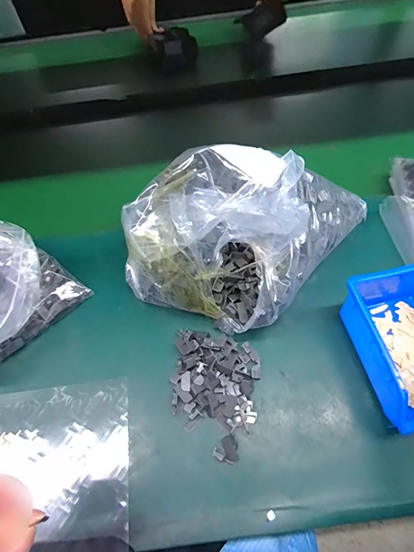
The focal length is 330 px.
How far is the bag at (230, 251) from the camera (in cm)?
35.8
